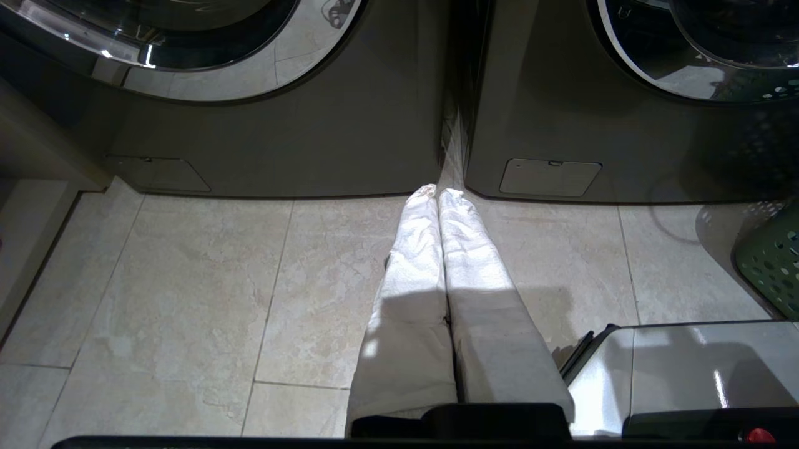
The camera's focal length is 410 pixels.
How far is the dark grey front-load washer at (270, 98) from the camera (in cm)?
65.4
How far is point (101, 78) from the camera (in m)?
0.567
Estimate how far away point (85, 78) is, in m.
0.589
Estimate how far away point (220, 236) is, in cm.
86.8
